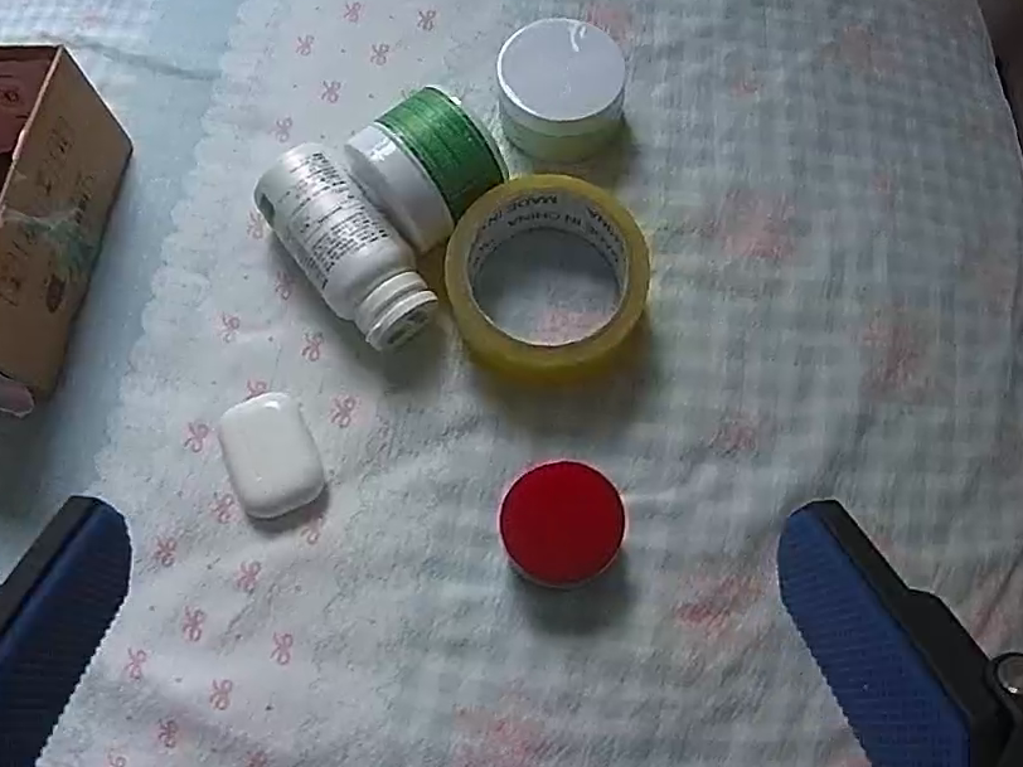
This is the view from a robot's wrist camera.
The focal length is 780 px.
If x runs from the photo's left edge rightward, is the white bottle at (337,237)'s x minus the yellow tape roll's x positive?
Answer: no
Shove the yellow tape roll away from the white bottle at (337,237): does it go left or right in this picture?
Answer: right
